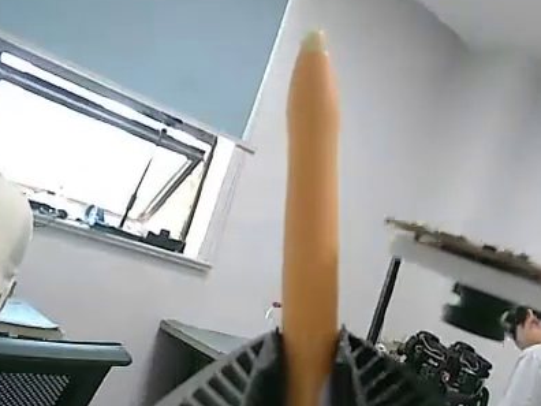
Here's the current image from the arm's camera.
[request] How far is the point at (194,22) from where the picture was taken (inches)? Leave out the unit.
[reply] 95.1
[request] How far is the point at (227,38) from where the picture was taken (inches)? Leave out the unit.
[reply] 98.6
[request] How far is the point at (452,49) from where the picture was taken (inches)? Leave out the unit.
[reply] 137.6
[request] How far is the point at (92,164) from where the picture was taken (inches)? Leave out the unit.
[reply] 92.2
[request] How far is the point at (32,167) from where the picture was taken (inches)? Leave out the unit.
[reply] 87.5
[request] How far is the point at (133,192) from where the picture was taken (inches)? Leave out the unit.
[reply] 96.1
